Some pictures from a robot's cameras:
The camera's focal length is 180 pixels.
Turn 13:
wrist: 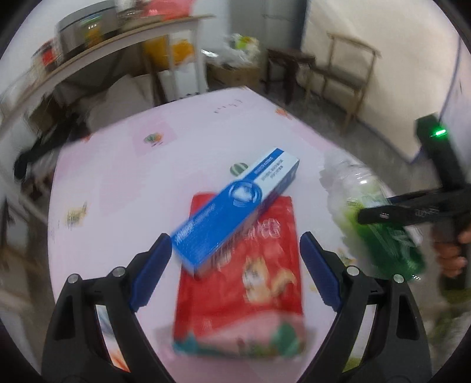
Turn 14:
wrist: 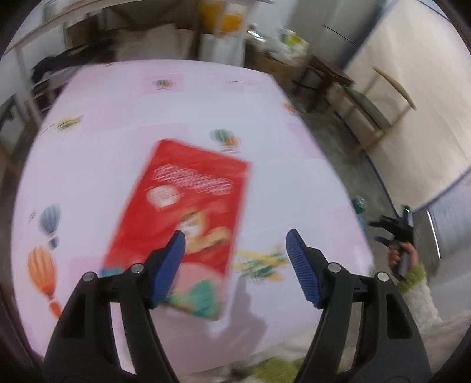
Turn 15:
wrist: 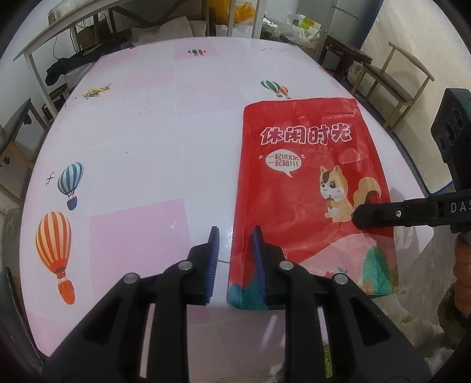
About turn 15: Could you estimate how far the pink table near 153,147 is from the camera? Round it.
~6 inches
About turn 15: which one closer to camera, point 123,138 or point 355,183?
point 355,183
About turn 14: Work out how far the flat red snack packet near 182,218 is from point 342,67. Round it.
~81 inches
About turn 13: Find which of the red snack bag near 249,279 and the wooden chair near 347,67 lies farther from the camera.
the wooden chair
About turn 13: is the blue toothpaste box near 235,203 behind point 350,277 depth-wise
yes
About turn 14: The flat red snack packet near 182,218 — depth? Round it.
~8 inches
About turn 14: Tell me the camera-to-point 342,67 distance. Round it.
~52 inches
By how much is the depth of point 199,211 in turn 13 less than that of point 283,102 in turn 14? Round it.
9 inches
